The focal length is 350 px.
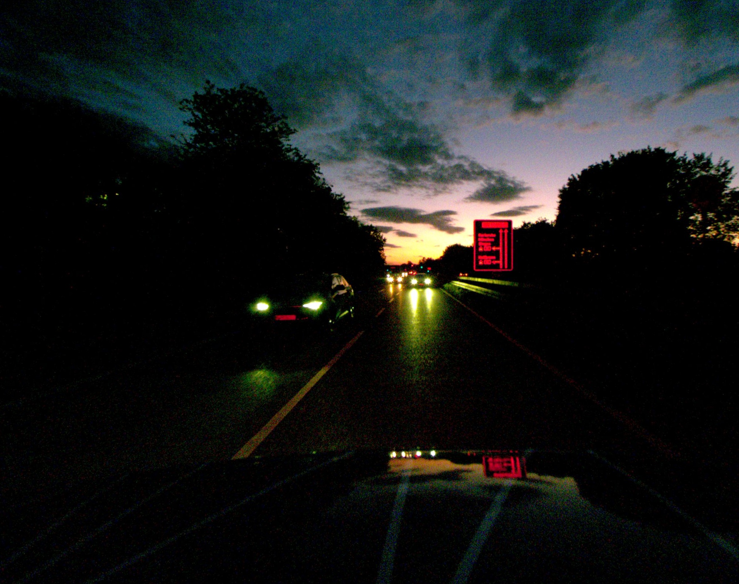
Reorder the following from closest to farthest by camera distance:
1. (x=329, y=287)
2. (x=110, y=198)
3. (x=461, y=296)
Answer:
1. (x=329, y=287)
2. (x=461, y=296)
3. (x=110, y=198)

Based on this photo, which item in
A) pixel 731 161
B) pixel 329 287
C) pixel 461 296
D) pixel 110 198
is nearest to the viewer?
pixel 329 287

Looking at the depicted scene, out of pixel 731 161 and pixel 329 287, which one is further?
pixel 731 161

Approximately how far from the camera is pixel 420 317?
12.6 m

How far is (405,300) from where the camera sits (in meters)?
20.0

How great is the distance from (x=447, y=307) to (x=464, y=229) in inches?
306

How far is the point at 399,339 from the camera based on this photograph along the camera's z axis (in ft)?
28.8

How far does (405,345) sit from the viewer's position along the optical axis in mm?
7945

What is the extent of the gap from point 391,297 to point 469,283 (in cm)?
525

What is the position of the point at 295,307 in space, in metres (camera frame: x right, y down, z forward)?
(-1.73, 0.38, 8.67)

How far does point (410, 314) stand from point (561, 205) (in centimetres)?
2864

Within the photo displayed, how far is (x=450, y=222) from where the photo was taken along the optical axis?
2154 centimetres

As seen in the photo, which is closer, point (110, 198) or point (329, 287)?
point (329, 287)

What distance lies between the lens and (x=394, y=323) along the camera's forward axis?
1141 cm

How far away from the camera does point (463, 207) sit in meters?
21.0

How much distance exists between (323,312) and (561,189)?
3400 centimetres

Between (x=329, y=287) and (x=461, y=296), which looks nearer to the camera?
(x=329, y=287)

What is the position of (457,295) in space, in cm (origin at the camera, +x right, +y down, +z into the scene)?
(556, 20, 2105)

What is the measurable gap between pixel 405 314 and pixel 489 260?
404 inches

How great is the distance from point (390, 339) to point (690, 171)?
29548mm

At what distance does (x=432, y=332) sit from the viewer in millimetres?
9419

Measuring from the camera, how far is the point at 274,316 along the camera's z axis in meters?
8.62

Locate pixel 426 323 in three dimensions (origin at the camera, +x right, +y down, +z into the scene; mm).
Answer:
(1888, 1030, 11176)
